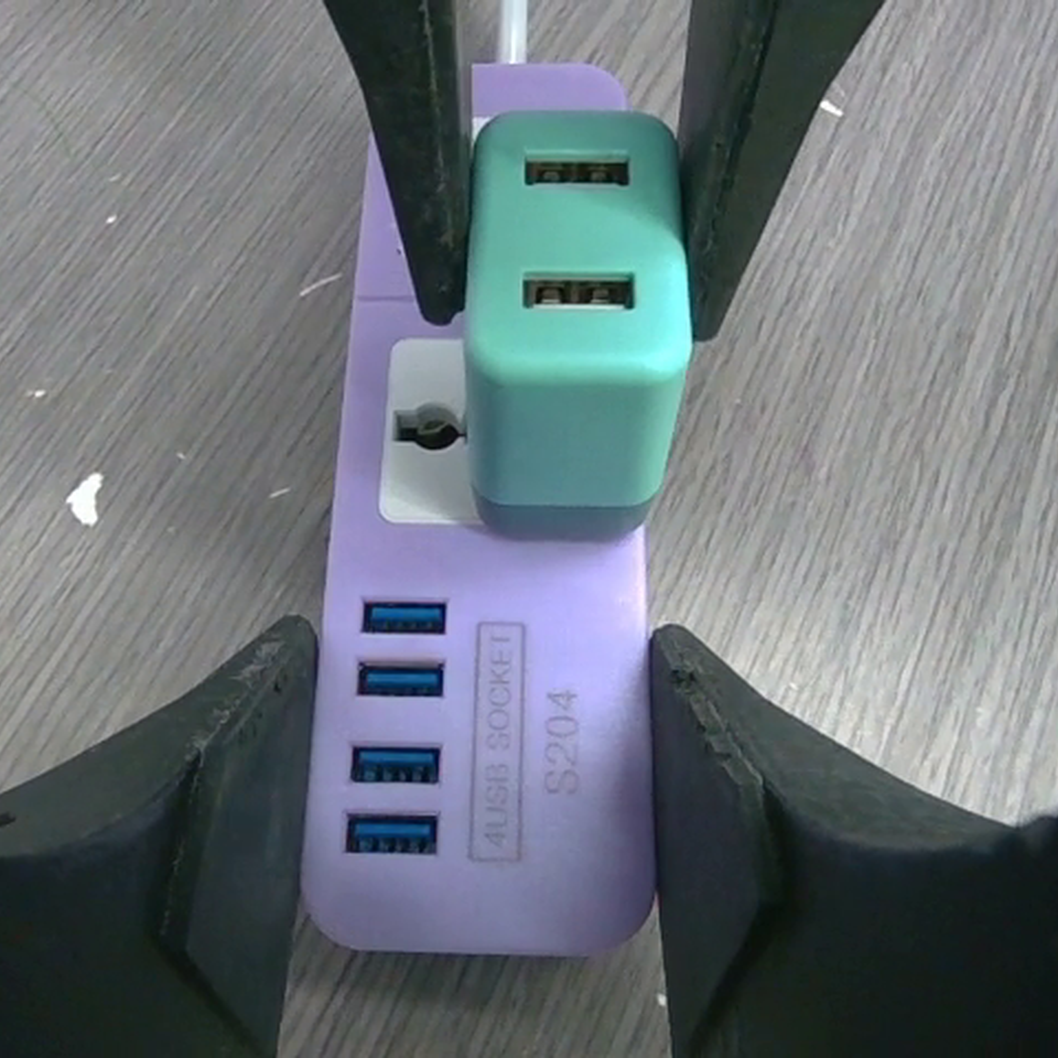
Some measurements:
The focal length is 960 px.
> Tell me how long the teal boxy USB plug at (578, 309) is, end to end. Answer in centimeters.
5.6 centimeters
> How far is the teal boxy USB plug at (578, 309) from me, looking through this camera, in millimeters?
107 millimeters
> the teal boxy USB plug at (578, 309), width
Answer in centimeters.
2.5 centimeters
